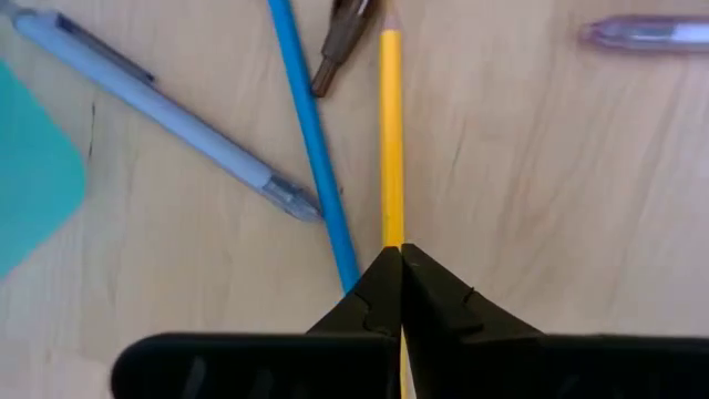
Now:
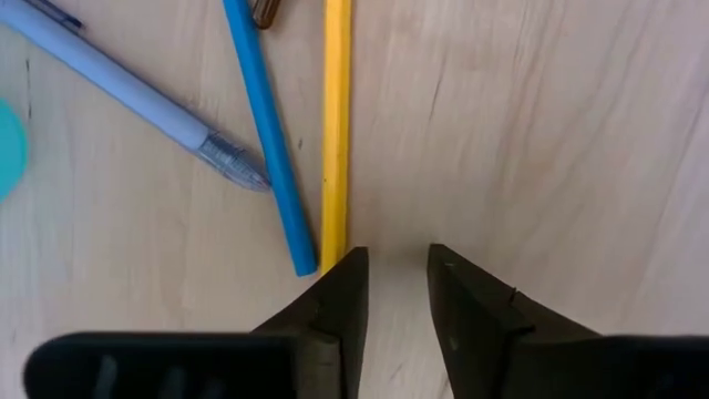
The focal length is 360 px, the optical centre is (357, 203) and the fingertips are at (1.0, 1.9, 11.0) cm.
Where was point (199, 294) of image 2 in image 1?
[243, 315]
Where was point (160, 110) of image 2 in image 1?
[227, 155]
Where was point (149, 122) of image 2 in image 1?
[214, 164]
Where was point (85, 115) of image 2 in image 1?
[147, 155]
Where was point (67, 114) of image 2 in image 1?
[128, 153]
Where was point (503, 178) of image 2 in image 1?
[506, 228]
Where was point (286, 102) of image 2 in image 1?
[334, 155]
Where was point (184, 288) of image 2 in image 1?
[225, 312]
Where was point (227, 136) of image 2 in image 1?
[287, 178]
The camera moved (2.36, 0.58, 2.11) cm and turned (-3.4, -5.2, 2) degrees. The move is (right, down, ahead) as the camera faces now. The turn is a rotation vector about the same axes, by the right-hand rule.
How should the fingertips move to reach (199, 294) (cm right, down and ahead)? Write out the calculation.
Same point in image 1: (243, 315)
Lens distortion: small
Without the rotation = (243, 315) rotated by (3.4, 5.2, -2) degrees = (283, 293)
Disparity in x = 283 - 199 = 84 px
Pixels from centre = 283 - 357 = -74 px
Depth = (focal length * move right - pixels from centre * move ahead) / disparity = (360 * 2.36 - (-74) * 2.11) / 84 = (849.6 - (-156.14)) / 84 = 1005.74 / 84 = 12.0 cm
Right of the camera = (x - centre x) * depth / focal length = (199 - 357) * 12.0 / 360 = -5.3 cm
Down from the camera = (y - centre y) * depth / focal length = (294 - 203) * 12.0 / 360 = 3.0 cm
Offset = (right, down, depth) - fingertips = (-5.3, 3.0, 12.0) - (1.0, 1.9, 11.0) = (-6.3, 1.1, 1.0) cm
If I closed now, would that point be between the fingertips? no
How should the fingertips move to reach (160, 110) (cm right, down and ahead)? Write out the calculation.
Same point in image 1: (227, 155)
Lens distortion: small
Without the rotation = (227, 155) rotated by (3.4, 5.2, -2) degrees = (260, 139)
Disparity in x = 260 - 160 = 100 px
Pixels from centre = 260 - 357 = -97 px
Depth = (focal length * move right - pixels from centre * move ahead) / disparity = (360 * 2.36 - (-97) * 2.11) / 100 = (849.6 - (-204.67)) / 100 = 1054.27 / 100 = 10.5 cm
Right of the camera = (x - centre x) * depth / focal length = (160 - 357) * 10.5 / 360 = -5.7 cm
Down from the camera = (y - centre y) * depth / focal length = (110 - 203) * 10.5 / 360 = -2.7 cm
Offset = (right, down, depth) - fingertips = (-5.7, -2.7, 10.5) - (1.0, 1.9, 11.0) = (-6.7, -4.6, -0.5) cm
If I closed now, would that point be between the fingertips? no
